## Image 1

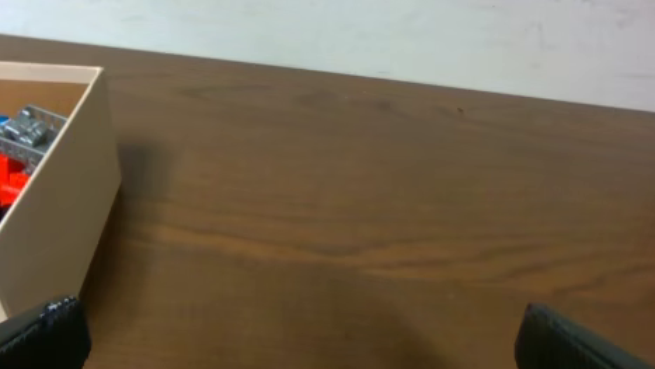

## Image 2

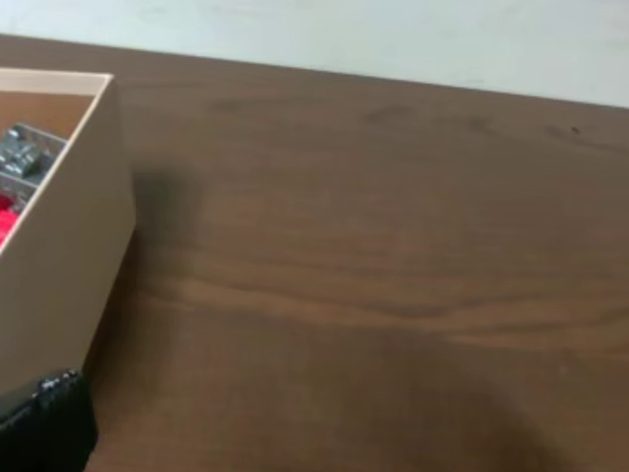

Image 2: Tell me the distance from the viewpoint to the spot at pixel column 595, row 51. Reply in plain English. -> Depth: 546 mm.
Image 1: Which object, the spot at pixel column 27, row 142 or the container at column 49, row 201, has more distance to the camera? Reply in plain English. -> The spot at pixel column 27, row 142, by depth.
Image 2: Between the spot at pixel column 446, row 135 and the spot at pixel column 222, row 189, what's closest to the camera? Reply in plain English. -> The spot at pixel column 222, row 189 is closer to the camera.
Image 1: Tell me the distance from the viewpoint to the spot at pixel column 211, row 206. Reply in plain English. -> Approximately 366 mm.
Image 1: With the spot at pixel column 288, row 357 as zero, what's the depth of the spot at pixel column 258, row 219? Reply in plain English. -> Depth difference is 91 mm.
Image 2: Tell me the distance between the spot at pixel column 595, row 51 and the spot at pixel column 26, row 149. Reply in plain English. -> That's roughly 503 mm.
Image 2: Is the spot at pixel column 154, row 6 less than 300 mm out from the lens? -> No
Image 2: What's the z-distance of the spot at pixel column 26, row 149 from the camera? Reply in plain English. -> Approximately 302 mm.
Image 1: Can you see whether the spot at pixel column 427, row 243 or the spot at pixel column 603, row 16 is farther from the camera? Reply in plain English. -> Probably the spot at pixel column 603, row 16.
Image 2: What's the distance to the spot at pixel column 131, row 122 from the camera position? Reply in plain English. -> It's 501 mm away.
